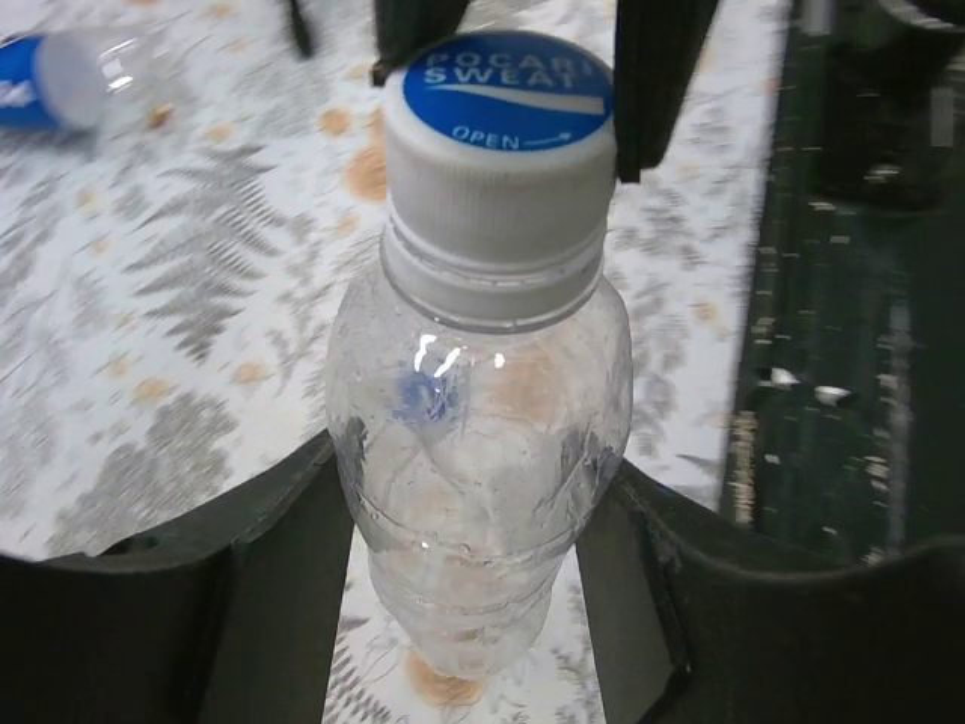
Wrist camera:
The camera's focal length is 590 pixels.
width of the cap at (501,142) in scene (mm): 28
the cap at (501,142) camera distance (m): 0.066
